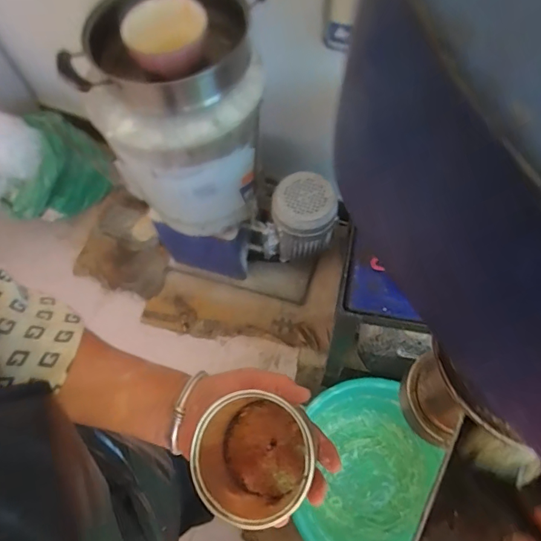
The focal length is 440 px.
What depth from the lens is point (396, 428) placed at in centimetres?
124.3

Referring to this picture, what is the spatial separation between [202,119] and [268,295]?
29.52 inches

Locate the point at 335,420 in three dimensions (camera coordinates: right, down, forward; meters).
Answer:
(0.183, 0.424, 1.251)

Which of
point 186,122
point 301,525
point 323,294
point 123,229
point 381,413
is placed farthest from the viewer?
point 123,229

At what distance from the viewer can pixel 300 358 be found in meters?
1.388

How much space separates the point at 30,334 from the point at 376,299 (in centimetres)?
51.4

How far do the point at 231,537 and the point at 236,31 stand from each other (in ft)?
3.907

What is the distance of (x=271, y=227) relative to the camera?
1204 mm

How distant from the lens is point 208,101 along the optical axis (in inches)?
31.34

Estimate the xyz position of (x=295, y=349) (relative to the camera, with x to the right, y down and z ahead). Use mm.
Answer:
(80, 248, 1388)

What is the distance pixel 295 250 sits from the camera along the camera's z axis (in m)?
1.278

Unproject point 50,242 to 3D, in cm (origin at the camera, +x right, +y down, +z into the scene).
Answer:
(-84.6, -11.0, 168.0)

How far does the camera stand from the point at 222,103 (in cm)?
80.8

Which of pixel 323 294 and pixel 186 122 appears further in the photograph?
pixel 323 294

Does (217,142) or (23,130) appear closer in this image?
(217,142)

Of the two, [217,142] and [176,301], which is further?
[176,301]

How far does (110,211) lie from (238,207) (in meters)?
0.683

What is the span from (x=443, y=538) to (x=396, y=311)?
1.412 ft

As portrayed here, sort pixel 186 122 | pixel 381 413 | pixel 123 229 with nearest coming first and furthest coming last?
pixel 186 122, pixel 381 413, pixel 123 229

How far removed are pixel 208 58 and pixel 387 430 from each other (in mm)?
1060

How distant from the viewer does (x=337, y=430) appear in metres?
1.268

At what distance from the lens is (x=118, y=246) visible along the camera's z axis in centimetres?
162.2

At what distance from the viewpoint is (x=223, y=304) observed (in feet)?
4.775
